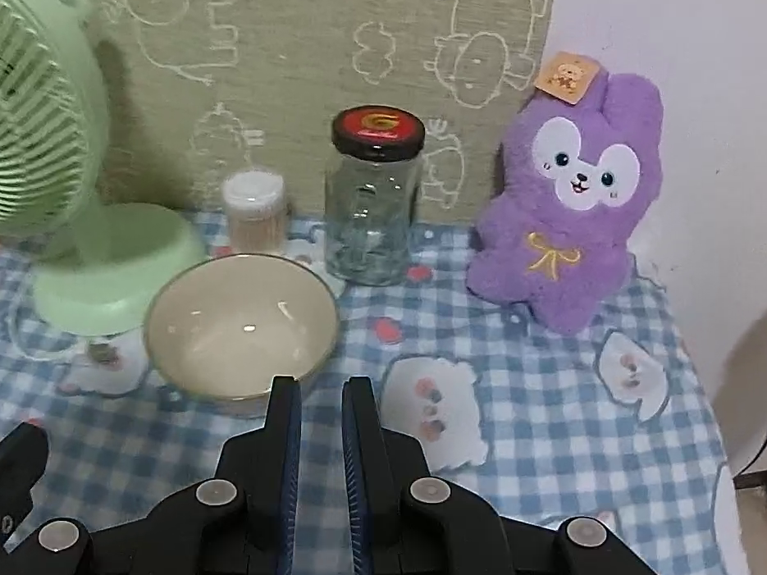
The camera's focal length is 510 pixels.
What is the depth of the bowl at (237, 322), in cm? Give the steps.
True span ~ 11.2 cm
Edge pixels: (206, 399), (277, 256)
Apparent span = sqrt((277 - 206)**2 + (399 - 256)**2) = 160 px
Distance from the camera = focal length * true span / apparent span = 510 * 11.2 / 160 = 35.7 cm
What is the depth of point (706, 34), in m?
0.315
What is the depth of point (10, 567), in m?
0.053
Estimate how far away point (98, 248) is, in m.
0.418
